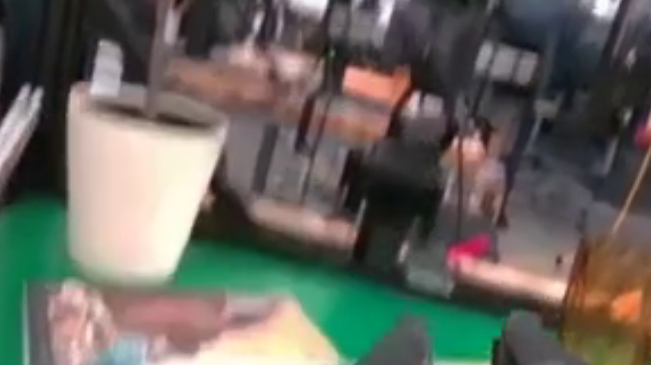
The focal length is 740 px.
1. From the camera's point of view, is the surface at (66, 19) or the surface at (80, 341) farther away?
surface at (66, 19)
